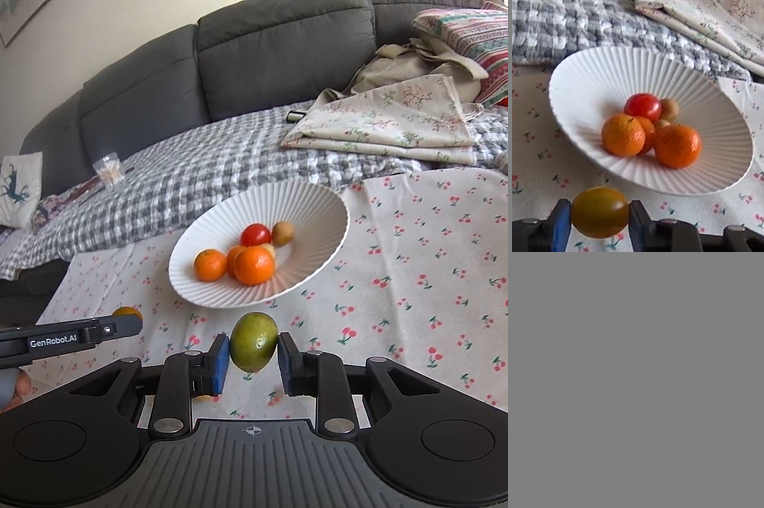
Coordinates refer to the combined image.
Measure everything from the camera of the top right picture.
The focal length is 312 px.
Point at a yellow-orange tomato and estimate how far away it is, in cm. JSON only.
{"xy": [600, 217], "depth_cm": 14.2}
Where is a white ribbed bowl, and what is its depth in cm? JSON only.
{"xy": [730, 120], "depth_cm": 33.0}
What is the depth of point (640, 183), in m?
0.228
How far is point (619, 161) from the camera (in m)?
0.253
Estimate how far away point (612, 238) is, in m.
0.229
